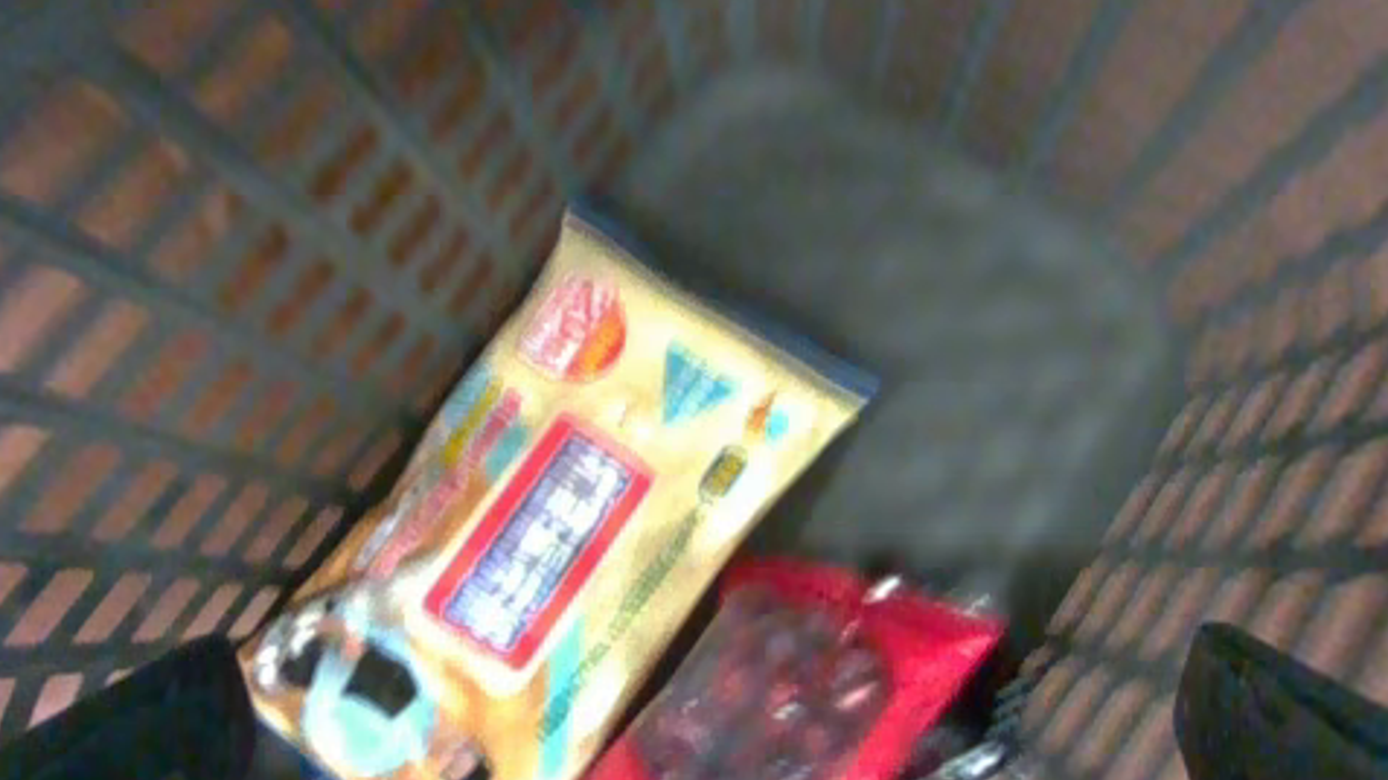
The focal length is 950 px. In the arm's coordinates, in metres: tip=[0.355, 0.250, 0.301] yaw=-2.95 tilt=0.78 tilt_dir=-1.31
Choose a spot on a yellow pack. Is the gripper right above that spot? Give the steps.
Yellow pack: at (449, 662)
Spot straight below the gripper: (757, 672)
Error right in the picture ~ -0.106 m
Error up in the picture ~ 0.001 m
Picture right, in the arm's axes = (cos(yaw), sin(yaw)) = (cos(-2.95), sin(-2.95)) = (-0.982, -0.190)
Picture up, in the arm's axes = (-sin(yaw), cos(yaw)) = (0.190, -0.982)
Move = error right * picture right + error up * picture up = -0.106 * (-0.982, -0.190) + 0.001 * (0.190, -0.982) = (0.104, 0.019) m
Target = tip + move = (0.355, 0.250) + (0.104, 0.019) = (0.459, 0.269) m
Distance to move = sqrt(0.104**2 + 0.019**2) = 0.106 m
Lined up (within 0.02 m)? 0.106 >= 0.02, so no
